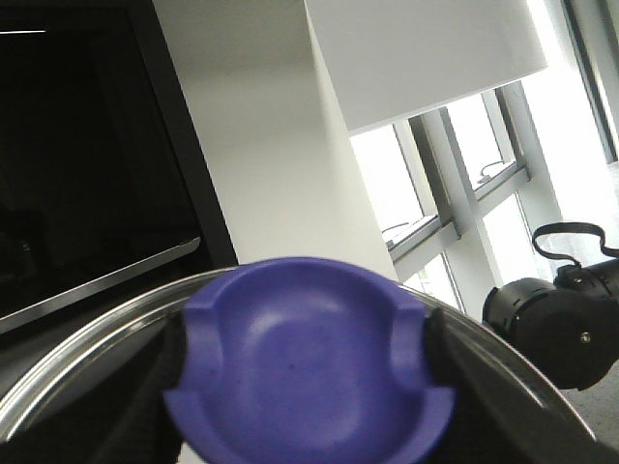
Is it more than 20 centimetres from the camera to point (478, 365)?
nope
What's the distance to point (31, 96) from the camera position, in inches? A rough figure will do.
approx. 18 inches
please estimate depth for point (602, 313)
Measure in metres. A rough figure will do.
approx. 0.29 metres
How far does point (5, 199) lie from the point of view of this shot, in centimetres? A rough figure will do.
approx. 43 centimetres
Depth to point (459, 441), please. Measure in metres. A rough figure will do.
approx. 0.10 metres
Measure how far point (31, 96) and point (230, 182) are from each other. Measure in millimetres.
approx. 249 millimetres
